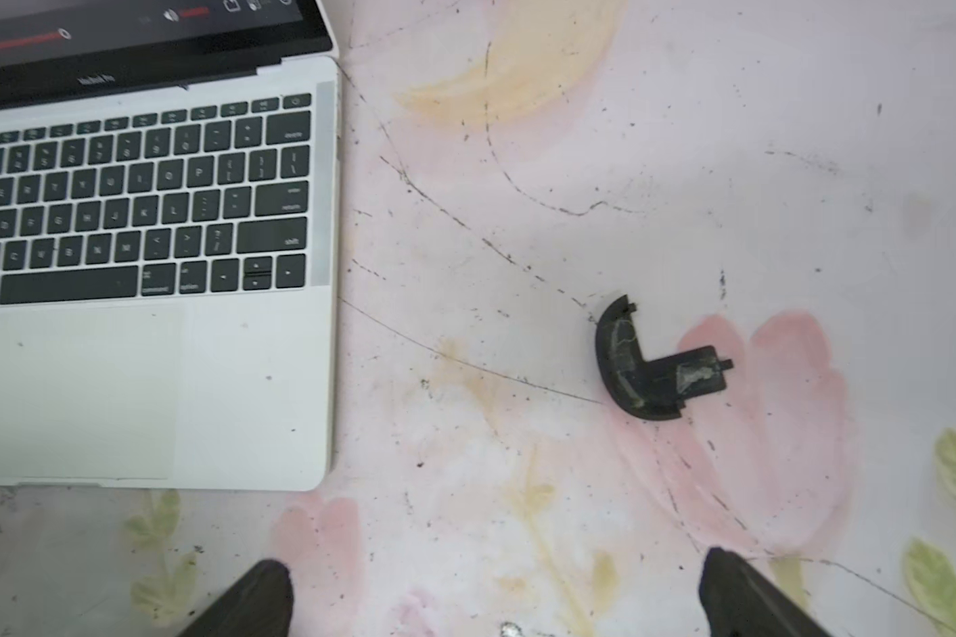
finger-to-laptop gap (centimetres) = 27.0
